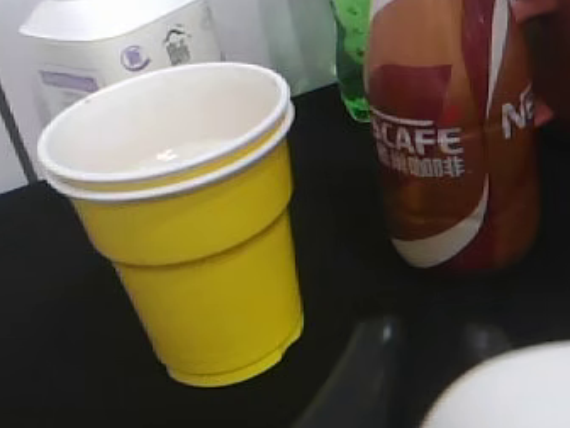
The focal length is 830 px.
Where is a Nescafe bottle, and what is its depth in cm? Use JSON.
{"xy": [447, 58], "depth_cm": 25.2}
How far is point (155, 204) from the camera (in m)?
0.216
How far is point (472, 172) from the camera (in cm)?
26.4
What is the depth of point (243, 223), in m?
0.231
